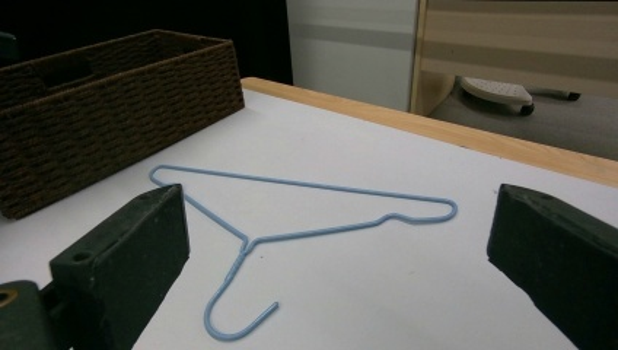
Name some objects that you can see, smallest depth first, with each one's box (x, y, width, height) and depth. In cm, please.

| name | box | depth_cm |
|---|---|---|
| brown wicker basket | [0, 31, 243, 188] | 38.8 |
| office chair | [461, 77, 119, 38] | 163.7 |

